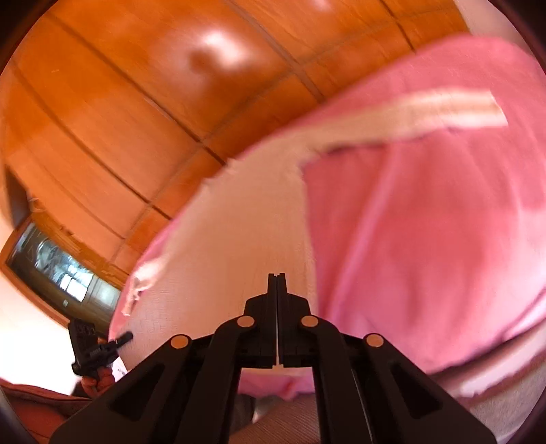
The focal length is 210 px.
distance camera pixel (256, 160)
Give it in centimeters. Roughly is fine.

48 centimeters

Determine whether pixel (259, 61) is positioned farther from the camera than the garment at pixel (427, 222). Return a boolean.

true

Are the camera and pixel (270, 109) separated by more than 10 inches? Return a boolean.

true

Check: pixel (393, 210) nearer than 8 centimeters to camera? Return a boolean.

false

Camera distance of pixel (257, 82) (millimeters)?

502 millimeters

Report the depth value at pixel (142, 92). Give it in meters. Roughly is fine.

0.48 meters

